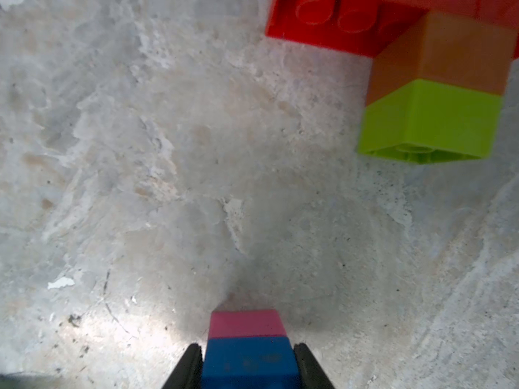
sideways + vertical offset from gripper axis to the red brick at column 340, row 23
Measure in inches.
You'd move 1.4 inches right and 4.2 inches up.
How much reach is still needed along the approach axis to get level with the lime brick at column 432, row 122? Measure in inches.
Roughly 1.1 inches ahead of the tips.
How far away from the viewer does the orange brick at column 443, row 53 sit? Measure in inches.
I'd say 3.2 inches.
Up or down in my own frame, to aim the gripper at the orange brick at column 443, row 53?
The gripper should go up.
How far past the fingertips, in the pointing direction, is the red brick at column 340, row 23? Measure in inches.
2.1 inches or so.
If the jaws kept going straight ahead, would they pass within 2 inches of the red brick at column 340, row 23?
No.
